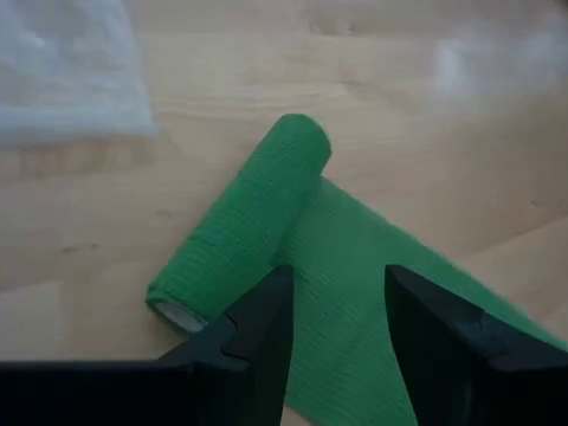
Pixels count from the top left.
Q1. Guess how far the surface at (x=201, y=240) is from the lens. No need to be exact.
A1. Approx. 6in.

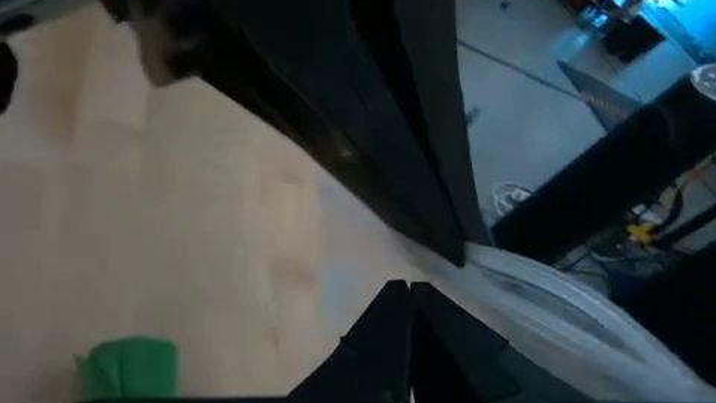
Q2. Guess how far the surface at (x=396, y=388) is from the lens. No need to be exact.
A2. Approx. 2in.

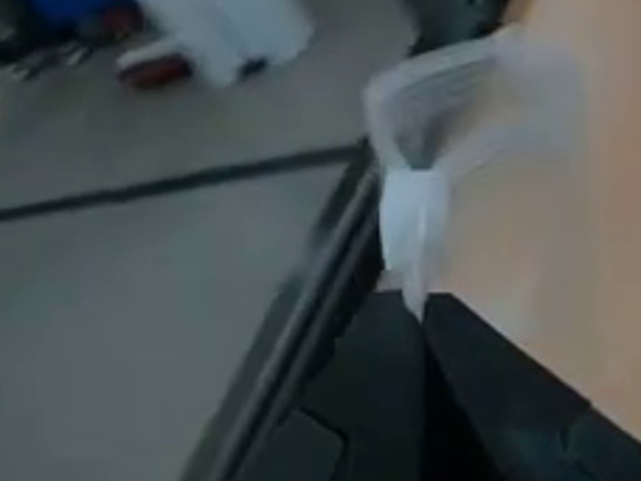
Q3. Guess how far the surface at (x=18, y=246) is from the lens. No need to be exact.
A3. Approx. 113in.

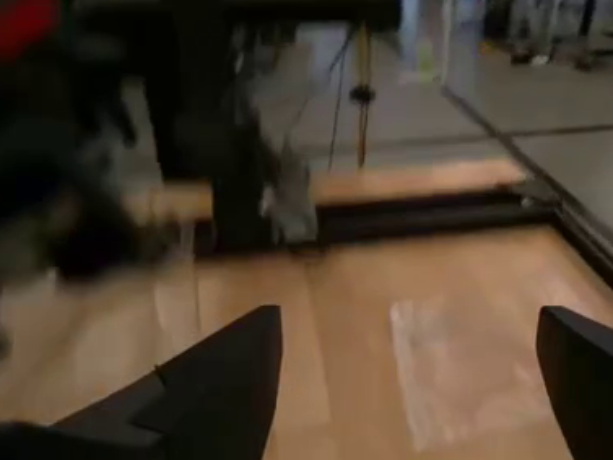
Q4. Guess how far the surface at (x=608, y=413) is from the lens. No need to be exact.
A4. Approx. 3in.

